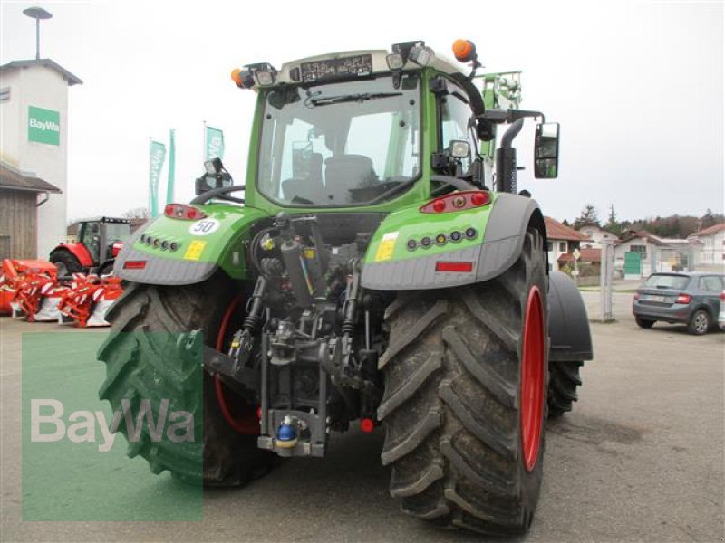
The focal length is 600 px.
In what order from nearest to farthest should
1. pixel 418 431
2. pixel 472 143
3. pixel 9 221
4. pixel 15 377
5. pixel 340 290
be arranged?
pixel 418 431
pixel 340 290
pixel 472 143
pixel 15 377
pixel 9 221

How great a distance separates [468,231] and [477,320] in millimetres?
429

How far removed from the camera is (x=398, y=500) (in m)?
3.49

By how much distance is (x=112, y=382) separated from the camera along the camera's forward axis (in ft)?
11.0

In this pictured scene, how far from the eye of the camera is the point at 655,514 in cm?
345

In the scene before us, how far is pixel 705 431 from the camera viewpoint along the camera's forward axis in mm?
5301

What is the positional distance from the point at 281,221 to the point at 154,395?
119 cm

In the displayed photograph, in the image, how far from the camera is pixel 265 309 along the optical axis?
11.6ft

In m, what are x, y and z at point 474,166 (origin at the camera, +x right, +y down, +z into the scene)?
(0.75, -0.70, 4.04)

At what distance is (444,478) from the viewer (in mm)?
2762

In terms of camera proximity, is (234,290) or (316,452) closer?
(316,452)

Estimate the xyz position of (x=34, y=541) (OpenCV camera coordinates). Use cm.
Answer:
(-167, 138, 308)

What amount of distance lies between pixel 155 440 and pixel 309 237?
145 centimetres

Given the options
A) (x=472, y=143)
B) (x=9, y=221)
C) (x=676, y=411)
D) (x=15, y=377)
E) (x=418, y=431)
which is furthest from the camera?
(x=9, y=221)

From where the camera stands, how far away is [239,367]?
3195mm

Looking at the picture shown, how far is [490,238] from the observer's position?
2.82m

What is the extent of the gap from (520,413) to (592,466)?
172 cm

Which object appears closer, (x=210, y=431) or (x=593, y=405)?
(x=210, y=431)

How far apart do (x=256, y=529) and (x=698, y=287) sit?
14.3 metres

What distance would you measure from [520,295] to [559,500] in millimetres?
1566

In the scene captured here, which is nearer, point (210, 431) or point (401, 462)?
point (401, 462)

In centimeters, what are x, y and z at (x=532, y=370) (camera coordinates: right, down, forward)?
(107, 63, 381)

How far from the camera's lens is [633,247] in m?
54.3
